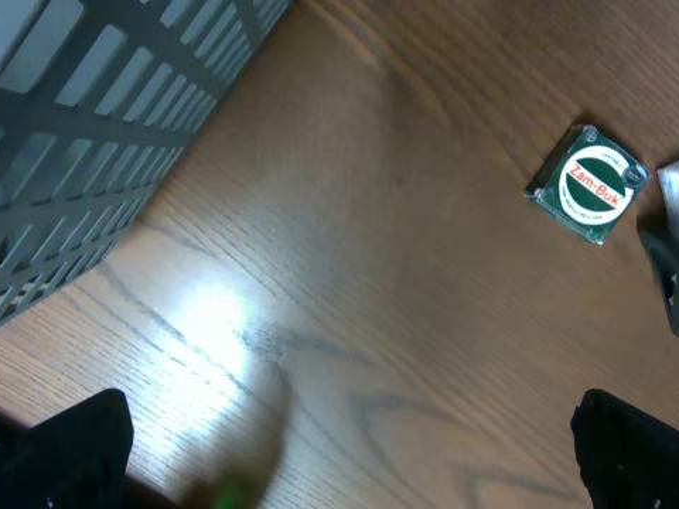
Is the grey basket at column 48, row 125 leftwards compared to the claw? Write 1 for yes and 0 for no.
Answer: 1
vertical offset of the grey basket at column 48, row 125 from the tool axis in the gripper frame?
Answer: 1.9 in up.
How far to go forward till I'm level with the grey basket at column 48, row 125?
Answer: Approximately 2.6 in.
